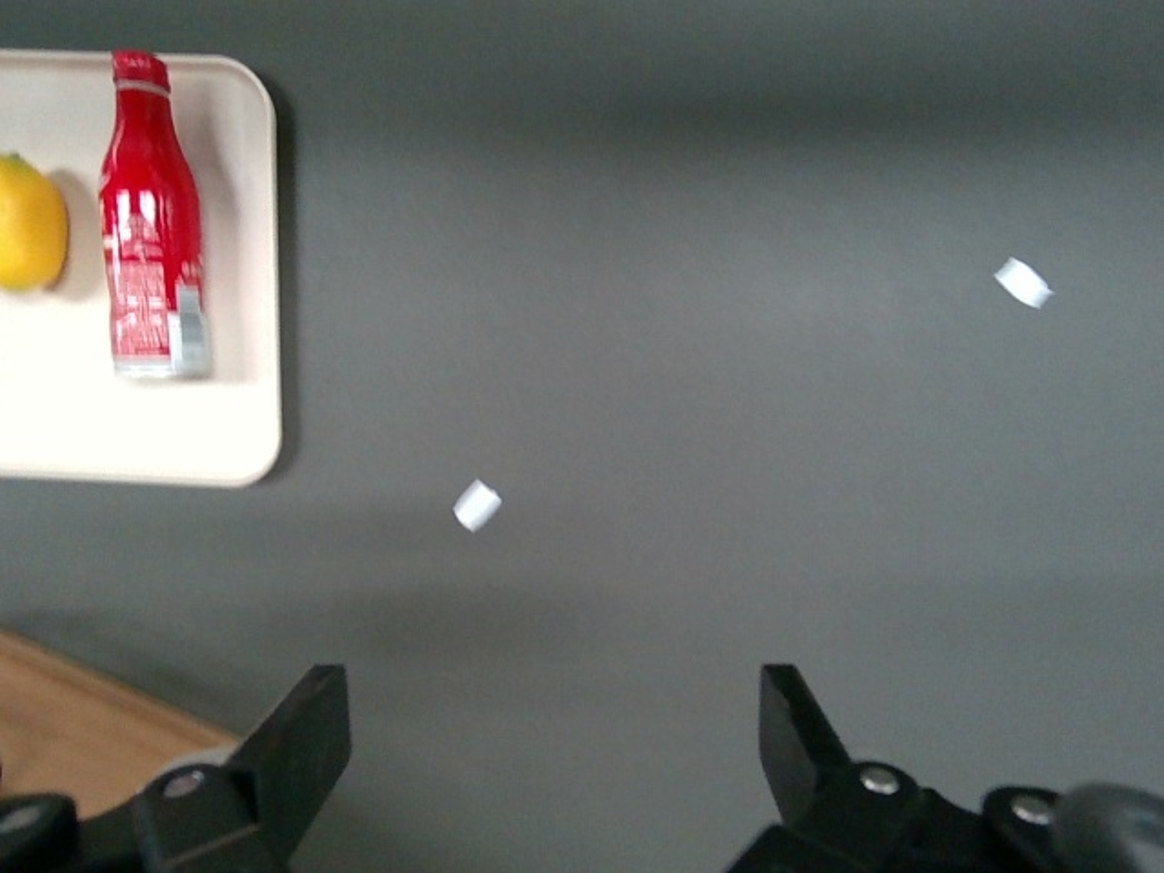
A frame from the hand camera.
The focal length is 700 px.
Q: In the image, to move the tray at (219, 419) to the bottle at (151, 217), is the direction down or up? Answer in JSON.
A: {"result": "up"}
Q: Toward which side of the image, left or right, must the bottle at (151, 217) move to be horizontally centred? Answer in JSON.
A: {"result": "right"}
